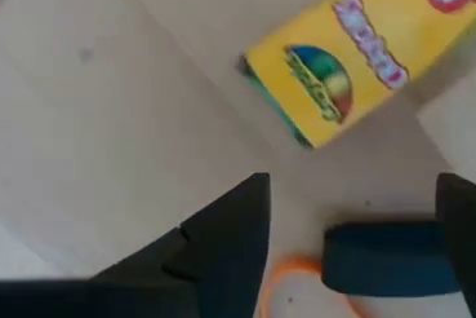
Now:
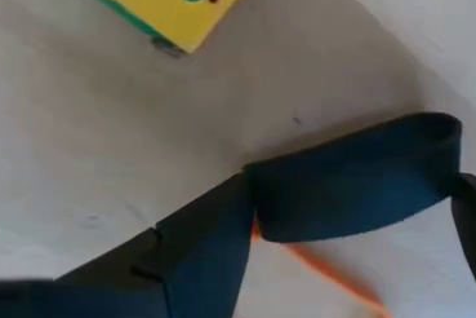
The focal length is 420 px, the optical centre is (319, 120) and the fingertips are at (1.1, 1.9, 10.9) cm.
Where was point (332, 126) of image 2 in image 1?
[392, 213]
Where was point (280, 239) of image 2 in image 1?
[333, 287]
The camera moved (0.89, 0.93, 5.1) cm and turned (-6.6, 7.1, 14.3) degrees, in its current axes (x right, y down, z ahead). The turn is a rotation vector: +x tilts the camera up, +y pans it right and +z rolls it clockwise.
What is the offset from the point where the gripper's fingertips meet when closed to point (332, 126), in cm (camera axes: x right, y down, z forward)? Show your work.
In image 1: (392, 213)
Lens distortion: small
With the camera's turn undone = (392, 213) rotated by (6.6, -7.1, -14.3) degrees = (353, 149)
Parallax in y = 149 - 126 = 23 px
Pixels from centre = 149 - 120 = 29 px
Depth = (focal length × move down - pixels from centre × move ahead) / parallax = (420 × 0.93 - 29 × 5.1) / 23 = (390.6 - 147.9) / 23 = 242.7 / 23 = 10.6 cm
Right of the camera = (x - centre x) × depth / focal length = (332 - 319) × 10.6 / 420 = 0.3 cm
Down from the camera = (y - centre y) × depth / focal length = (126 - 120) × 10.6 / 420 = 0.2 cm
Offset = (right, down, depth) - fingertips = (0.3, 0.2, 10.6) - (1.1, 1.9, 10.9) = (-0.8, -1.7, -0.3) cm
Between the fingers? maybe
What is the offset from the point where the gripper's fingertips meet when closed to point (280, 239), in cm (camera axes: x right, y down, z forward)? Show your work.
In image 1: (333, 287)
Lens distortion: small
With the camera's turn undone = (333, 287) rotated by (6.6, -7.1, -14.3) degrees = (315, 231)
Parallax in x = 315 - 280 = 35 px
Pixels from centre = 315 - 319 = -4 px
Depth = (focal length × move right - pixels from centre × move ahead) / parallax = (420 × 0.89 - (-4) × 5.1) / 35 = (373.8 - (-20.4)) / 35 = 394.2 / 35 = 11.3 cm
Right of the camera = (x - centre x) × depth / focal length = (280 - 319) × 11.3 / 420 = -1.0 cm
Down from the camera = (y - centre y) × depth / focal length = (239 - 120) × 11.3 / 420 = 3.2 cm
Offset = (right, down, depth) - fingertips = (-1.0, 3.2, 11.3) - (1.1, 1.9, 10.9) = (-2.1, 1.3, 0.4) cm
Between the fingers? maybe
